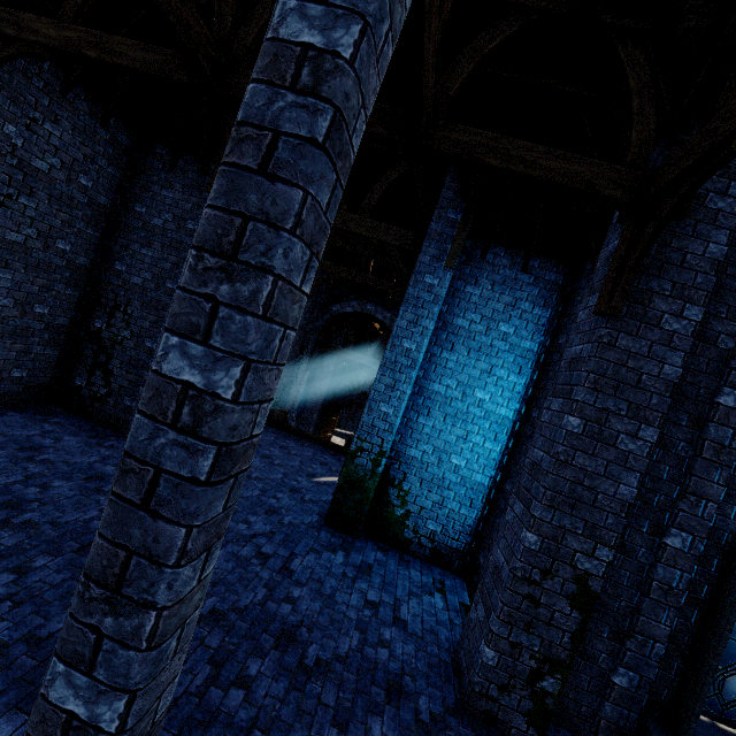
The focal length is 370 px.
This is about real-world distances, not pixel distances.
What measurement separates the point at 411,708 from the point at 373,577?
2481 mm

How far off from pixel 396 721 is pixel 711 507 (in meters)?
4.68

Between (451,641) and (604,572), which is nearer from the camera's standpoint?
(604,572)

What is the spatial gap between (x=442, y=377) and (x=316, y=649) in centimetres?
538

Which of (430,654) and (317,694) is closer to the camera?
(317,694)

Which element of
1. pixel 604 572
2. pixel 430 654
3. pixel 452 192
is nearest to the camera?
pixel 604 572

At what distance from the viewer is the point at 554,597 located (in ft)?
14.9

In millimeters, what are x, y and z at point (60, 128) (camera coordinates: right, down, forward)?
(-6341, -4943, 7586)

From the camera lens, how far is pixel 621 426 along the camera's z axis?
4484mm

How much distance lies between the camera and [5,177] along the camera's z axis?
7.00 m

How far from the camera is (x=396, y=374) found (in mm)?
8062

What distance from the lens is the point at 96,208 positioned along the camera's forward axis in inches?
349

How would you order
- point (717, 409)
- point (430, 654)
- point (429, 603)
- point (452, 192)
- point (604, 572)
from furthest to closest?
1. point (452, 192)
2. point (429, 603)
3. point (430, 654)
4. point (717, 409)
5. point (604, 572)

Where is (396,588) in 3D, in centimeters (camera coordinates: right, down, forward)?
(52, 408, 682)

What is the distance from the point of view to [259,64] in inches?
67.2

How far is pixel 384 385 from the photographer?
8.09 m

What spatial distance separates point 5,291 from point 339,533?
8687mm

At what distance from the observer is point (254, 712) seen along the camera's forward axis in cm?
375

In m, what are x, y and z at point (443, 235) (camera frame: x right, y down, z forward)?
(1.64, -2.89, 8.02)

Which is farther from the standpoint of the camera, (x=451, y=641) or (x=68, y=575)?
(x=451, y=641)

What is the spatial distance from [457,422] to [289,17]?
7419 millimetres

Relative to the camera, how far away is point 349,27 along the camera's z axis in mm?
1651

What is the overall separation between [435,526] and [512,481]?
2062mm
